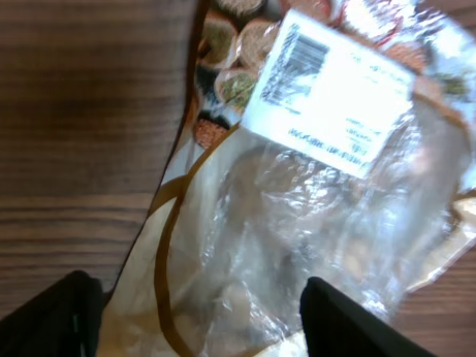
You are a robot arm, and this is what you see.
Question: In the image seen by the wrist camera, must the arm shift upward or downward to aim at the white barcode label seen at (330, 100)?
(A) down
(B) up
Answer: B

Question: Right or left: which way to slide the gripper toward the white barcode label seen at (330, 100)?
(A) right
(B) left
Answer: A

